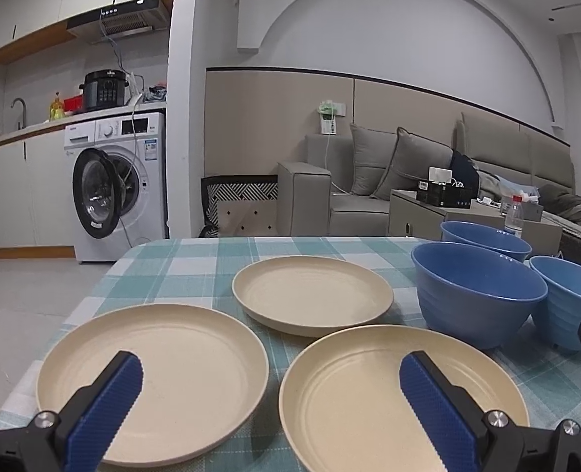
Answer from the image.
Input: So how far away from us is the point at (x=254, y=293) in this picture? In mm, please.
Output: 384 mm.
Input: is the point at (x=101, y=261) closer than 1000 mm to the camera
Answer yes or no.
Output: No.
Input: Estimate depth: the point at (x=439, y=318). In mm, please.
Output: 270 mm.
